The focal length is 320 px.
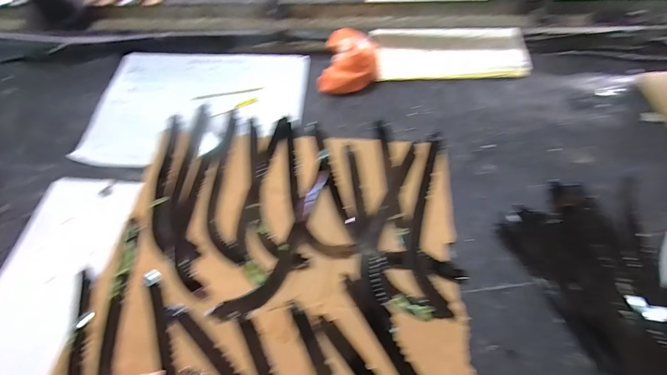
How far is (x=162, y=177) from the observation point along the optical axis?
39.9 cm

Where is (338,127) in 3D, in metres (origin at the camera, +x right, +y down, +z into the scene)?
(0.006, -0.078, 0.423)

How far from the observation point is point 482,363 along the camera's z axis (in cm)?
28.6

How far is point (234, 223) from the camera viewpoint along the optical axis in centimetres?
36.6

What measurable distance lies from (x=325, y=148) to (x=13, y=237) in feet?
1.250

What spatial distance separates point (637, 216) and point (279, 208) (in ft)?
1.213

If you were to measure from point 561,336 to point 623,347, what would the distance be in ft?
0.140

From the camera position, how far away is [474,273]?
1.043 feet

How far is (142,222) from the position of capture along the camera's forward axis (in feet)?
1.223

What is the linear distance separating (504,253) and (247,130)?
33.4 cm

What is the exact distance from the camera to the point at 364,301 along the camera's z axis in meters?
0.306

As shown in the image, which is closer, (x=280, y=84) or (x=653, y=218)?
(x=653, y=218)

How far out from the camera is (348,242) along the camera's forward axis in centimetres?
34.2

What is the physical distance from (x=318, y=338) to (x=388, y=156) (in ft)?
0.697

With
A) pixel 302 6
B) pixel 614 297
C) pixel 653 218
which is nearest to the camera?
pixel 614 297

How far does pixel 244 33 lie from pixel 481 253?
46.7 cm

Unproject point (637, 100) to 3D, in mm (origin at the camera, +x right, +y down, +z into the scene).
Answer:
(400, -114, 426)

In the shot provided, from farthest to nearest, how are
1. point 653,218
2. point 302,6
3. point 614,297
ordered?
point 302,6 > point 653,218 > point 614,297

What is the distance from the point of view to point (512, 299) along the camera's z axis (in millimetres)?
306

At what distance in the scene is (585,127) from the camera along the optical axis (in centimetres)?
39.6

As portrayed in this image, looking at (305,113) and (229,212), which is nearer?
(229,212)

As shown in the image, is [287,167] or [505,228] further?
[287,167]

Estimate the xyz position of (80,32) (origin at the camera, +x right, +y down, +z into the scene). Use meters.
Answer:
(-0.395, -0.242, 0.506)
